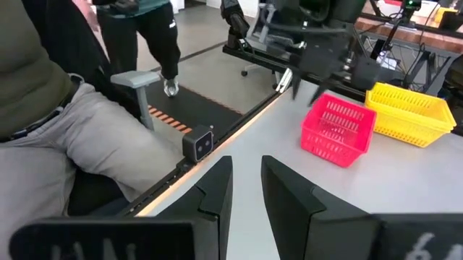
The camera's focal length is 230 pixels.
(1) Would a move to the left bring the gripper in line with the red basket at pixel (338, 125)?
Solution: no
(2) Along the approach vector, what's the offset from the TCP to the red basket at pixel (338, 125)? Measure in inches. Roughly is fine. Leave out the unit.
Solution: 15
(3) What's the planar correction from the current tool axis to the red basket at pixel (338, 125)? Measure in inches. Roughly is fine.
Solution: 9 to the right and 4 down
